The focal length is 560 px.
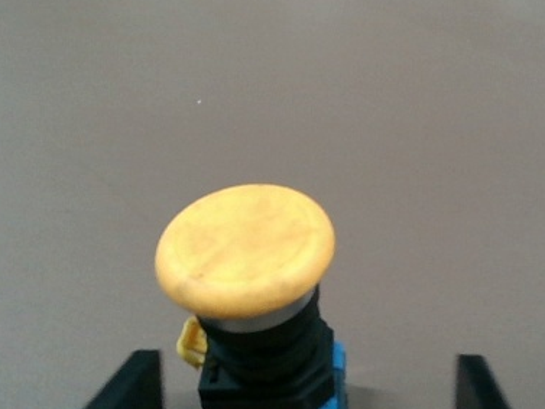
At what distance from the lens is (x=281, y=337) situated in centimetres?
11.8

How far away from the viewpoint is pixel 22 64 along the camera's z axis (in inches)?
16.31

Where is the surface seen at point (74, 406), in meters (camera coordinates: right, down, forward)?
(-0.061, 0.063, 0.185)

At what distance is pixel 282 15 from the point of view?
1.453ft

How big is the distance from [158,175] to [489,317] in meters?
0.170

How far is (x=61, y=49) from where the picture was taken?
0.428m

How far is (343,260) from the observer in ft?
0.723

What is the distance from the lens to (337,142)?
288 mm

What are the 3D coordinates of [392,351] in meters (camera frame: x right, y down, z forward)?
(0.040, 0.049, 0.184)

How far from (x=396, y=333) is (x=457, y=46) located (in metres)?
0.248

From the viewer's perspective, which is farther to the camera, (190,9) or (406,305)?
(190,9)

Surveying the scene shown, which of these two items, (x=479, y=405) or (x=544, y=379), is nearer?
(x=479, y=405)

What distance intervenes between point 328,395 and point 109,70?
0.312 meters

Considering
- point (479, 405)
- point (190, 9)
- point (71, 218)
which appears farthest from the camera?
point (190, 9)

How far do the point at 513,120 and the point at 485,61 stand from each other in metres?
0.078

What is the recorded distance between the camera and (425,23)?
1.327 feet

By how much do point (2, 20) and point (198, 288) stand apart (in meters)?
0.471

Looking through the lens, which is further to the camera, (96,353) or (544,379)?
(96,353)

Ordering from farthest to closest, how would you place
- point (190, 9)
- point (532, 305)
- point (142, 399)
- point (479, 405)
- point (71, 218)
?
point (190, 9) > point (71, 218) > point (532, 305) > point (142, 399) > point (479, 405)

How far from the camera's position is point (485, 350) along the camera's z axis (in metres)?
0.179

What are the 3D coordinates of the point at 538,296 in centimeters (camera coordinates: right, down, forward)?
(9.6, 3.4, 19.3)

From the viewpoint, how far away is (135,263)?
234mm

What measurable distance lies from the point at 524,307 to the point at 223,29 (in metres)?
0.321
